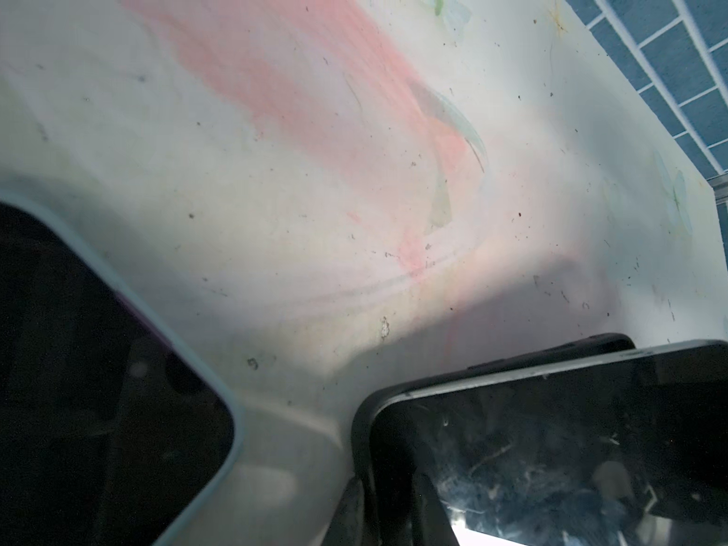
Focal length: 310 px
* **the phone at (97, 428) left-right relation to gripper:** left
